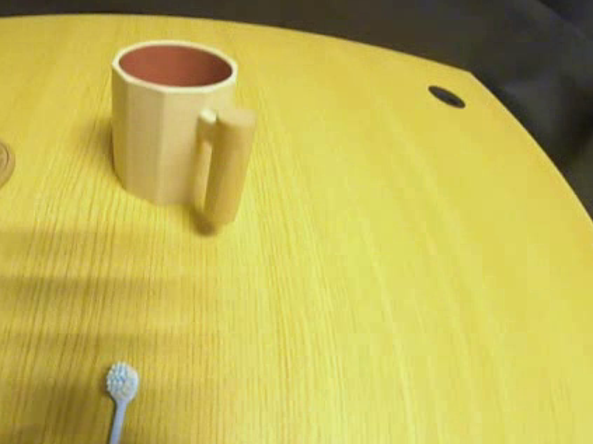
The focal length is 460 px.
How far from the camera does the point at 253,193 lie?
323mm

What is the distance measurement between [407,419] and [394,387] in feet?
0.076

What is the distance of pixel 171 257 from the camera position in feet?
0.859

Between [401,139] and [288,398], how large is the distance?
315 mm

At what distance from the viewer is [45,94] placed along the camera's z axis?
0.355 m

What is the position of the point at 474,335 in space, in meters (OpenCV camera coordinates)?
(0.133, 0.080, 0.293)

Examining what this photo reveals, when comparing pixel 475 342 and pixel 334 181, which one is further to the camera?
pixel 334 181

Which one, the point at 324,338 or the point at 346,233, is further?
the point at 346,233

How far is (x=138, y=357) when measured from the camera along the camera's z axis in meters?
0.209

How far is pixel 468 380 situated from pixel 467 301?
6.7 cm

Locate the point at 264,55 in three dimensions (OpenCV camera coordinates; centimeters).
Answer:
(-2.2, -22.3, 50.9)

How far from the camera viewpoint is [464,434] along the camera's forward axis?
23.8 centimetres

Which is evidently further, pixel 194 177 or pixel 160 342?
pixel 194 177

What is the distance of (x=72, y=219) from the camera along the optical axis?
26.1 cm

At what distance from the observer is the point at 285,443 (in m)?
0.203

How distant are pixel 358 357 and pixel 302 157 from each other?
0.623 ft

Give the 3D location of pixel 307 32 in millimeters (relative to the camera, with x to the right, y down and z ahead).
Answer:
(42, -302, 603)

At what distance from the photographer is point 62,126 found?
0.326 metres

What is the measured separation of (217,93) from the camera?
248 mm

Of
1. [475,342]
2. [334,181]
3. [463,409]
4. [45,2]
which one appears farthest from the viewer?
[45,2]

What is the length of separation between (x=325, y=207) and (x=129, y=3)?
0.426m

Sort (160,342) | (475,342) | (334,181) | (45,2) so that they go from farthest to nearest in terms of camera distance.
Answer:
(45,2), (334,181), (475,342), (160,342)

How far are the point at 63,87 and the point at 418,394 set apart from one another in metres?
0.408
